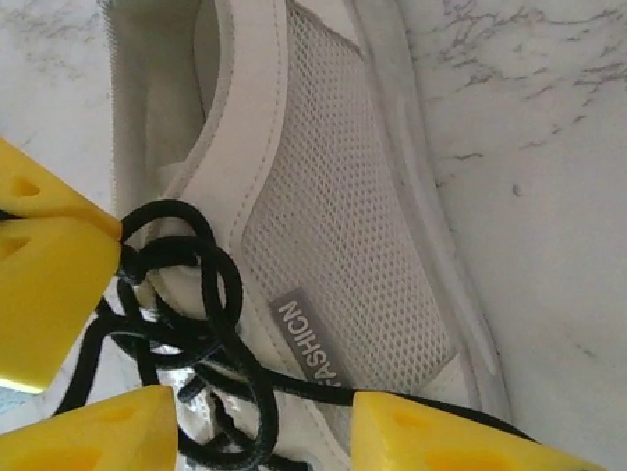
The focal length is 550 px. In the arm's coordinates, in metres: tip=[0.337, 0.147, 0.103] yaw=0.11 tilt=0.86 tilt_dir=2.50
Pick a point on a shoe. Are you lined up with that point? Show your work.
Shoe: at (266, 109)
Where the gripper would land if lowered straight down: (403, 374)
Error right in the picture: about -0.021 m
Error up in the picture: about 0.064 m
Picture right, in the arm's axes = (cos(yaw), sin(yaw)) = (cos(0.11), sin(0.11)) = (0.994, 0.110)
Picture up, in the arm's axes = (-sin(yaw), cos(yaw)) = (-0.110, 0.994)
Move = error right * picture right + error up * picture up = -0.021 * (0.994, 0.110) + 0.064 * (-0.110, 0.994) = (-0.028, 0.061) m
Target = tip + move = (0.337, 0.147) + (-0.028, 0.061) = (0.309, 0.208) m
Length of the move = sqrt((-0.028)^2 + 0.061^2) = 0.067 m
Lined up (within 0.02 m)? 0.067 >= 0.02, so no
